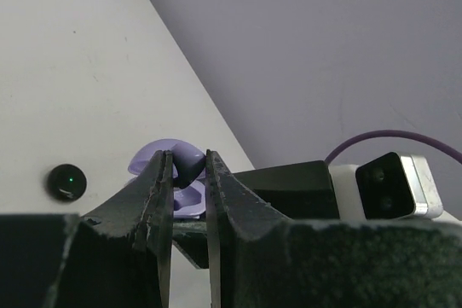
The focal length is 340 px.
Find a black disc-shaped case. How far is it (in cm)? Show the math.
Location: (66, 183)
Opposite edges: (53, 169), (80, 196)
Size in the image = sqrt((80 - 53)**2 + (196 - 169)**2) = 38 px
True size ~ 4.7 cm
Distance from the camera = focal length * true size / size in the image = 340 * 4.7 / 38 = 42.1 cm
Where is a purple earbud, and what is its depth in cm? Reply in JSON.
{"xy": [191, 165], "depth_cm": 14.7}
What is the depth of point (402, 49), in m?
0.598
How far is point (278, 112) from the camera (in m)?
0.747
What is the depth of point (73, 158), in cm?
45.3
